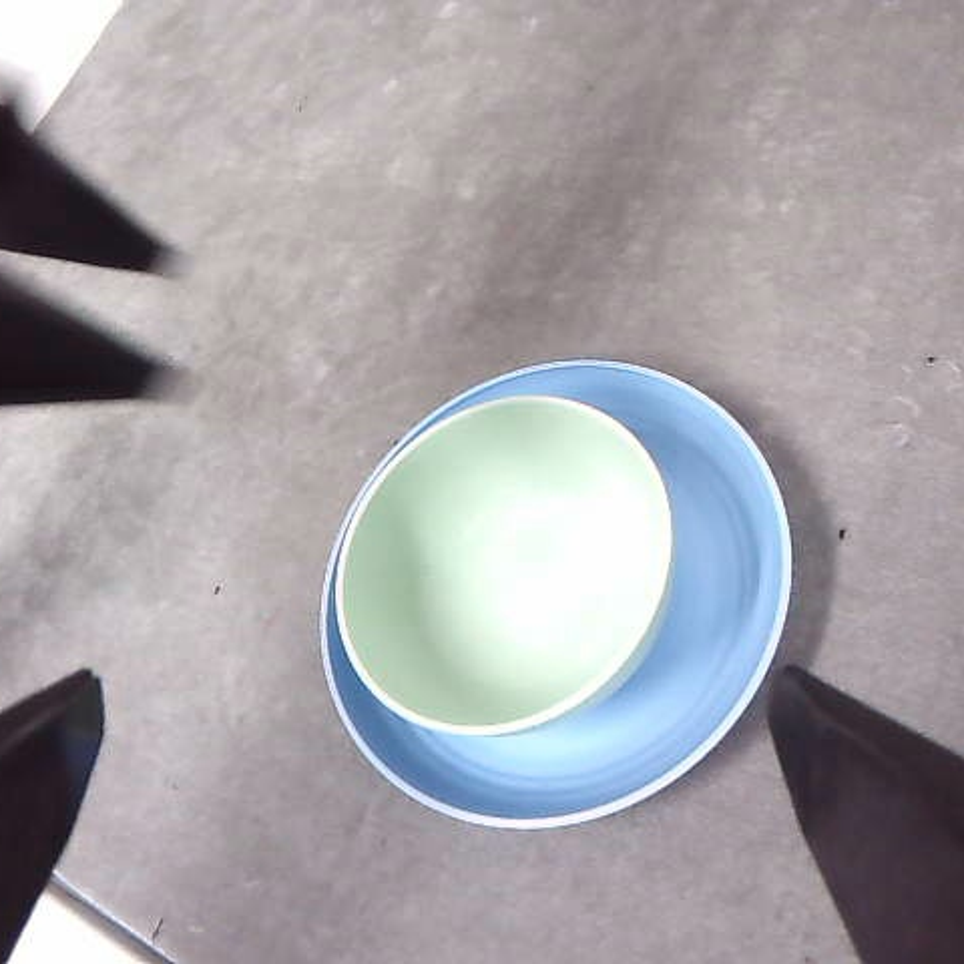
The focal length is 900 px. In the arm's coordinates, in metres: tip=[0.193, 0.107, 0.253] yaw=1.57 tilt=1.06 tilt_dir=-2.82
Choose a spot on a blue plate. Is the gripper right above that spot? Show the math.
Blue plate: at (587, 764)
Where the gripper would land: (786, 936)
Error right in the picture ~ -0.058 m
Error up in the picture ~ 0.059 m
Picture right, in the arm's axes = (cos(yaw), sin(yaw)) = (cos(1.57), sin(1.57)) = (0.001, 1.000)
Picture up, in the arm's axes = (-sin(yaw), cos(yaw)) = (-1.000, 0.001)
Move = error right * picture right + error up * picture up = -0.058 * (0.001, 1.000) + 0.059 * (-1.000, 0.001) = (-0.059, -0.058) m
Goal = tip + move = (0.193, 0.107) + (-0.059, -0.058) = (0.134, 0.049) m
Length of the move = sqrt((-0.059)**2 + (-0.058)**2) = 0.083 m
Lined up (within 0.02 m)? 0.083 >= 0.02, so no
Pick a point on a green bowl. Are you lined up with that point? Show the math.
Green bowl: at (503, 581)
Where the gripper would land: (786, 936)
Error right in the picture ~ -0.087 m
Error up in the picture ~ 0.140 m
Picture right, in the arm's axes = (cos(yaw), sin(yaw)) = (cos(1.57), sin(1.57)) = (0.001, 1.000)
Picture up, in the arm's axes = (-sin(yaw), cos(yaw)) = (-1.000, 0.001)
Move = error right * picture right + error up * picture up = -0.087 * (0.001, 1.000) + 0.140 * (-1.000, 0.001) = (-0.140, -0.087) m
Goal = tip + move = (0.193, 0.107) + (-0.140, -0.087) = (0.053, 0.020) m
Length of the move = sqrt((-0.140)**2 + (-0.087)**2) = 0.165 m
Lined up (within 0.02 m)? 0.165 >= 0.02, so no
